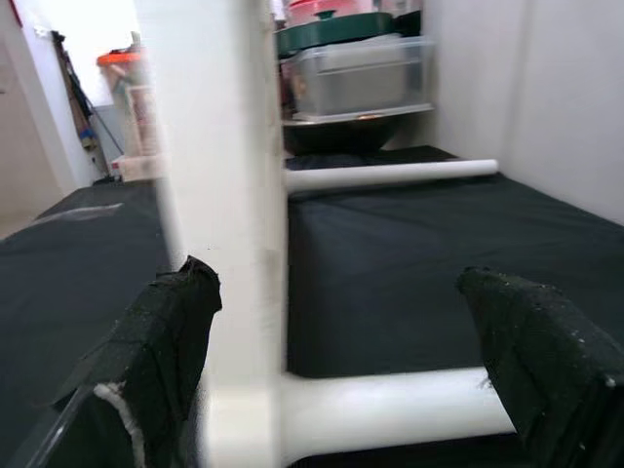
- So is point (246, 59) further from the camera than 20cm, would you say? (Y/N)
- N
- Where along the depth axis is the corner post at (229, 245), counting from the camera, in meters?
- Depth: 0.160m.
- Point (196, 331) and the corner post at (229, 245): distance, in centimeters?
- 7.6cm
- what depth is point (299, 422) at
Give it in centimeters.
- Point (299, 422) sits about 19.8cm away.
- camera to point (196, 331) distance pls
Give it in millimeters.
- 86mm.
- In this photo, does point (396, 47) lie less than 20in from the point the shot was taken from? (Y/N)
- N
